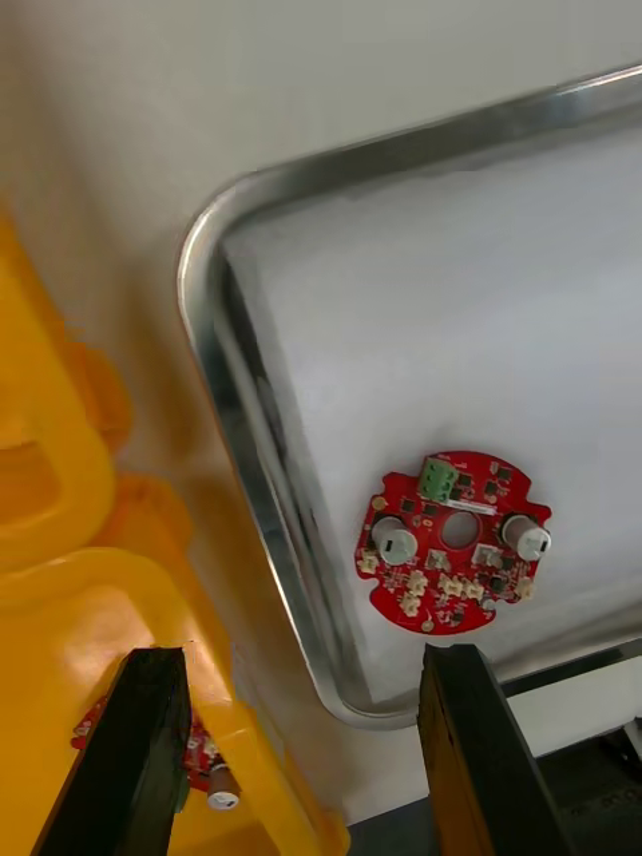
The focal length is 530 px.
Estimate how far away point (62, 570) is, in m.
0.16
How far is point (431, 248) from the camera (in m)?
0.21
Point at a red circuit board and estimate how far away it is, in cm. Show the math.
Location: (442, 590)
Opposite edges: (427, 633), (473, 453)
Size in the image = sqrt((473 - 427)^2 + (633 - 453)^2) = 186 px
Actual size ≈ 9.1 cm
Depth = focal length * actual size / size in the image = 530 * 9.1 / 186 = 25.9 cm
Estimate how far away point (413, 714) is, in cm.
25.8
